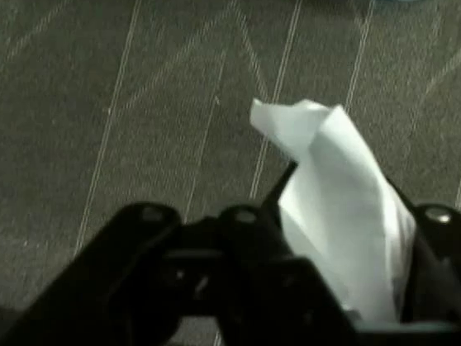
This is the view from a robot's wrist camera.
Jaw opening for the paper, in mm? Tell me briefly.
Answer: Looks like 23 millimetres.
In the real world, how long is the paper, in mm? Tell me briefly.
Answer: Looks like 56 millimetres.
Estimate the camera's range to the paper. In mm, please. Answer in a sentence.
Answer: It's roughly 121 millimetres from the lens.
